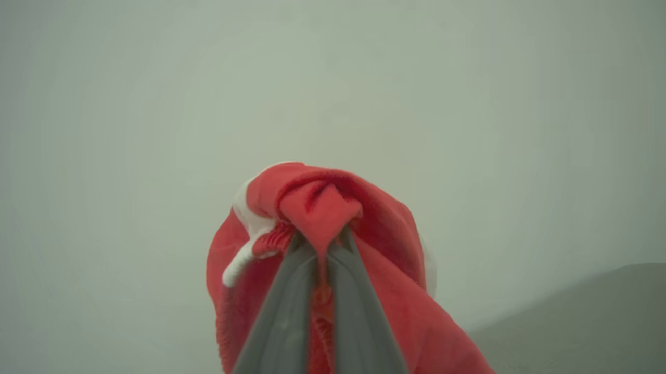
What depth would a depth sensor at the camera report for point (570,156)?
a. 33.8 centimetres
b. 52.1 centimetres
b
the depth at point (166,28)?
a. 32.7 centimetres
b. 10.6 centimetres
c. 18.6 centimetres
a
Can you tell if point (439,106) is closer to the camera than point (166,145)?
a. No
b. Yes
a
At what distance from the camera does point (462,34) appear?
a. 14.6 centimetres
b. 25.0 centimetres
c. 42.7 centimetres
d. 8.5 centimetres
c
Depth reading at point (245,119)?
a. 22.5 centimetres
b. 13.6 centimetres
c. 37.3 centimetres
c
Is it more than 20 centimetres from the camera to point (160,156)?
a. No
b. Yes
b
